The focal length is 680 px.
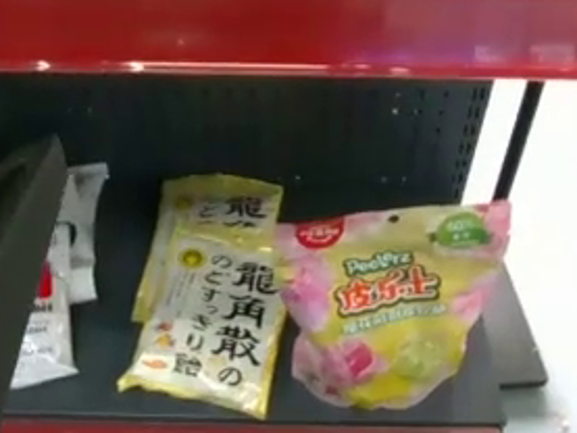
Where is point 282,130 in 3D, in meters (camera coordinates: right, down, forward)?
(-0.006, -0.095, 0.747)

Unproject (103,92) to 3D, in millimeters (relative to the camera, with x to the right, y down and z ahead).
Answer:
(-193, -129, 705)

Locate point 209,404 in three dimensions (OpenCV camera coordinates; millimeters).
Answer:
(-69, 165, 606)

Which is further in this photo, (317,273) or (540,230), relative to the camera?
(540,230)

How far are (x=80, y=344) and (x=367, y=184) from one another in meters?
0.366

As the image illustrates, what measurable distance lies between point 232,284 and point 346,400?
15.5cm

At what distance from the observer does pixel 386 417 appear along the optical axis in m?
0.608

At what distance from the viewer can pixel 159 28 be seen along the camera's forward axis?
0.928 ft

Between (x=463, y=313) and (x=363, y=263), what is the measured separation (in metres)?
0.102

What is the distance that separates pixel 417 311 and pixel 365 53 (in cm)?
30.4

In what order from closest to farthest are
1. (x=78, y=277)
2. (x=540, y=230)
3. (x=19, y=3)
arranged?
(x=19, y=3) → (x=78, y=277) → (x=540, y=230)

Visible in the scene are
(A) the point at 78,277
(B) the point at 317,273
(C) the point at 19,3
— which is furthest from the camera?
(A) the point at 78,277

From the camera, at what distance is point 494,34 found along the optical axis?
0.291 metres

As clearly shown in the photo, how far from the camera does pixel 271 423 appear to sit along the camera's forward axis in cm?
60.1

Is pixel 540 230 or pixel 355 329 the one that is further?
pixel 540 230

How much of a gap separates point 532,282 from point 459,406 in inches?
29.78

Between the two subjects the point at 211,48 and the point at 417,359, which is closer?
the point at 211,48

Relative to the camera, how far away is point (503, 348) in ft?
3.957

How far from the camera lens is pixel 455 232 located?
502 mm

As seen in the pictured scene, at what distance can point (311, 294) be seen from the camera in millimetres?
527

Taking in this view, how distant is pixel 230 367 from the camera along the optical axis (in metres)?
0.614

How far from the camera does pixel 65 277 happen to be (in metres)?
0.651

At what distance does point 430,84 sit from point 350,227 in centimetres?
27.4
